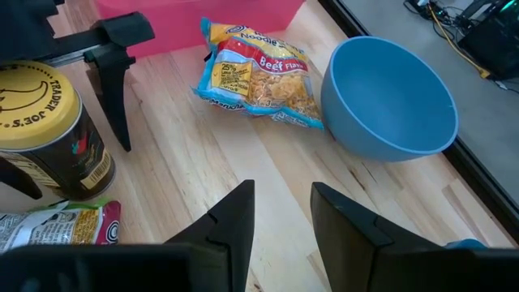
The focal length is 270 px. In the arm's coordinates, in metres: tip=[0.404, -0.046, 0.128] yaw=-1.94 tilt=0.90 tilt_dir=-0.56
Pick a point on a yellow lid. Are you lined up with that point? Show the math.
Yellow lid: at (40, 102)
Where the gripper would land if lowered vertically: (232, 247)
Offset right in the image ≈ -0.119 m
Offset up in the image ≈ 0.047 m
Image right, in the arm's axes = (cos(yaw), sin(yaw)) = (cos(-1.94), sin(-1.94)) = (-0.361, -0.933)
Image up, in the arm's axes = (-sin(yaw), cos(yaw)) = (0.933, -0.361)
Move = offset right · image right + offset up · image up = -0.119 · (-0.361, -0.933) + 0.047 · (0.933, -0.361) = (0.087, 0.094) m
Goal = tip + move = (0.404, -0.046) + (0.087, 0.094) = (0.491, 0.048) m
Distance to move = √(0.087² + 0.094²) = 0.128 m
Lined up (within 0.02 m)? 0.128 ≥ 0.02, so no
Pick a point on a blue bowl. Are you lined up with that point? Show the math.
Blue bowl: at (390, 113)
Where the gripper would land if lowered vertically: (232, 247)
Offset right in the image ≈ 0.190 m
Offset up in the image ≈ 0.167 m
Image right, in the arm's axes = (cos(yaw), sin(yaw)) = (cos(-1.94), sin(-1.94)) = (-0.361, -0.933)
Image up, in the arm's axes = (-sin(yaw), cos(yaw)) = (0.933, -0.361)
Move = offset right · image right + offset up · image up = 0.190 · (-0.361, -0.933) + 0.167 · (0.933, -0.361) = (0.087, -0.238) m
Goal = tip + move = (0.404, -0.046) + (0.087, -0.238) = (0.491, -0.284) m
Distance to move = √(0.087² + (-0.238)²) = 0.253 m
Lined up (within 0.02 m)? 0.253 ≥ 0.02, so no
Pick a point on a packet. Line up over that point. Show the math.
Packet: at (255, 81)
Where the gripper would land if lowered vertically: (232, 247)
Offset right in the image ≈ 0.006 m
Offset up in the image ≈ 0.148 m
Image right, in the arm's axes = (cos(yaw), sin(yaw)) = (cos(-1.94), sin(-1.94)) = (-0.361, -0.933)
Image up, in the arm's axes = (-sin(yaw), cos(yaw)) = (0.933, -0.361)
Move = offset right · image right + offset up · image up = 0.006 · (-0.361, -0.933) + 0.148 · (0.933, -0.361) = (0.136, -0.059) m
Goal = tip + move = (0.404, -0.046) + (0.136, -0.059) = (0.540, -0.105) m
Distance to move = √(0.136² + (-0.059)²) = 0.148 m
Lined up before the move (within 0.02 m)? 0.148 ≥ 0.02, so no
